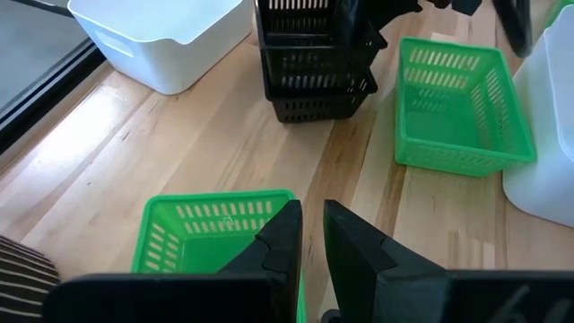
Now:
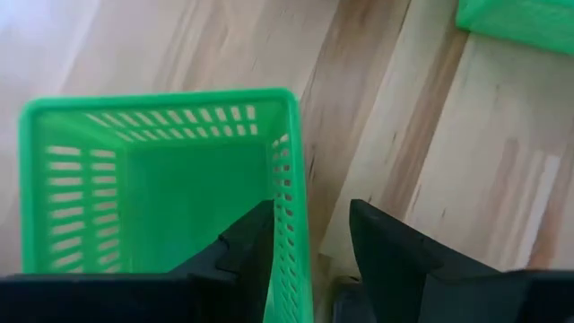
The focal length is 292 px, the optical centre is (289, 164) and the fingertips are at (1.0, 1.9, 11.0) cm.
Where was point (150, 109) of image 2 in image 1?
[212, 201]
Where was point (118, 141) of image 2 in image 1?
[183, 231]
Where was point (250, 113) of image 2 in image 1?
[268, 207]
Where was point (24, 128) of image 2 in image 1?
[146, 212]
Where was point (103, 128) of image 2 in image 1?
[179, 219]
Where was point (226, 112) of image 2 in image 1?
[254, 206]
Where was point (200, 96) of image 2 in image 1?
[241, 193]
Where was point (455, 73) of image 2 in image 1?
[401, 191]
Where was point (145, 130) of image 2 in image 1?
[203, 221]
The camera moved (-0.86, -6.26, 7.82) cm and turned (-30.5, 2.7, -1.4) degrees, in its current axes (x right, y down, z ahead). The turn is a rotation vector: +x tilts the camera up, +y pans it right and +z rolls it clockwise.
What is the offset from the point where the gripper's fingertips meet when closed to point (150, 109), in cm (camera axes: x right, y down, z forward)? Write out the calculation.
In image 1: (212, 201)
Lens distortion: small
With the camera's turn undone = (212, 201) rotated by (30.5, -2.7, 1.4) degrees = (191, 35)
Parallax in y = 35 - 109 = -74 px
Pixels from centre = 35 - 164 = -129 px
Depth = (focal length * move down - pixels from centre * move ahead) / parallax = (292 * (-6.26) - (-129) * 7.82) / (-74) = (-1827.92 - (-1008.78)) / (-74) = -819.14 / (-74) = 11.1 cm
Right of the camera = (x - centre x) * depth / focal length = (150 - 289) * 11.1 / 292 = -5.3 cm
Down from the camera = (y - centre y) * depth / focal length = (109 - 164) * 11.1 / 292 = -2.1 cm
From the fingertips = (right, down, depth) - fingertips = (-5.3, -2.1, 11.1) - (1.0, 1.9, 11.0) = (-6.3, -4.0, 0.1) cm
Would the fingertips close on that exact spot? no
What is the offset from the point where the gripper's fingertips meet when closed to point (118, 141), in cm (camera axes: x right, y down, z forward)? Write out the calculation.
In image 1: (183, 231)
Lens distortion: small
With the camera's turn undone = (183, 231) rotated by (30.5, -2.7, 1.4) degrees = (164, 68)
Parallax in y = 68 - 141 = -73 px
Pixels from centre = 68 - 164 = -96 px
Depth = (focal length * move down - pixels from centre * move ahead) / parallax = (292 * (-6.26) - (-96) * 7.82) / (-73) = (-1827.92 - (-750.72)) / (-73) = -1077.2 / (-73) = 14.8 cm
Right of the camera = (x - centre x) * depth / focal length = (118 - 289) * 14.8 / 292 = -8.7 cm
Down from the camera = (y - centre y) * depth / focal length = (141 - 164) * 14.8 / 292 = -1.2 cm
From the fingertips = (right, down, depth) - fingertips = (-8.7, -1.2, 14.8) - (1.0, 1.9, 11.0) = (-9.7, -3.1, 3.8) cm
Would the fingertips close on that exact spot? no
